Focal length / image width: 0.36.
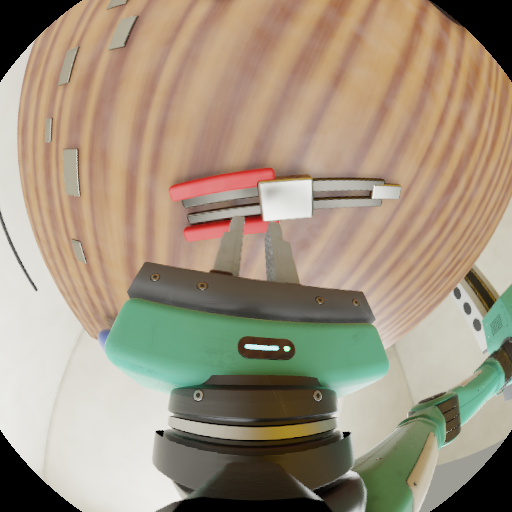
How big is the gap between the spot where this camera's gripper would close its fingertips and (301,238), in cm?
9.9

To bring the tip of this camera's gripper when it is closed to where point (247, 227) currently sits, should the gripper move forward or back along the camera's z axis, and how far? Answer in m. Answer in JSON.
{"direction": "forward", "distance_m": 0.052}

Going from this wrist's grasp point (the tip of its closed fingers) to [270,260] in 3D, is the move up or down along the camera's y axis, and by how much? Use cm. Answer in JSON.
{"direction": "down", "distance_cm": 2.7}

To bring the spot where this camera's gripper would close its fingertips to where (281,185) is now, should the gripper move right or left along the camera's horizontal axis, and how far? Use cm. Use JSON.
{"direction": "right", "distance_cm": 2.7}

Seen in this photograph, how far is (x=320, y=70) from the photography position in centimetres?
11.3

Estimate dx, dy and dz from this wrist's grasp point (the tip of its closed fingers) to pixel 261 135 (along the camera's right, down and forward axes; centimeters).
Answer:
(0.7, -9.9, 0.0)

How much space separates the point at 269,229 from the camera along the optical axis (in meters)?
0.150

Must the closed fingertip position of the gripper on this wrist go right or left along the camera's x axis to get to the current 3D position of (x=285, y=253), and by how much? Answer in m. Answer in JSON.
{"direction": "right", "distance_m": 0.021}

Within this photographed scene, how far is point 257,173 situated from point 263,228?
6.5 centimetres

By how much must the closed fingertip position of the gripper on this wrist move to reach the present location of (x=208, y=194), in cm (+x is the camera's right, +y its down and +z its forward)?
(-5.2, -4.4, 3.2)

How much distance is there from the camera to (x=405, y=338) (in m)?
2.129

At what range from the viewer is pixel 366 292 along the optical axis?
315 mm

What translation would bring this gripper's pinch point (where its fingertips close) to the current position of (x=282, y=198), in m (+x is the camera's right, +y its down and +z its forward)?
(0.029, -0.036, 0.026)

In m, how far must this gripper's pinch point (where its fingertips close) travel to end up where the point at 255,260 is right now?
0.105

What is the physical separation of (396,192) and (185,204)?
0.266m

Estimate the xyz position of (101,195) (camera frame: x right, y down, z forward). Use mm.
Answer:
(-219, -86, 191)

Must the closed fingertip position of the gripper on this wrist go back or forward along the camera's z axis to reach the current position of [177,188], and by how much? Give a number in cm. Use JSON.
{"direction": "forward", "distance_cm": 2.0}

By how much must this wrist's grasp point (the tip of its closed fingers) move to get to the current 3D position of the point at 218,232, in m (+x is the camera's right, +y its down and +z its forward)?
(-0.044, -0.004, 0.056)

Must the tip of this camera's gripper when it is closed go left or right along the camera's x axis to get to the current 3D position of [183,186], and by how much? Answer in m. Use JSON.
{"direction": "left", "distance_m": 0.078}
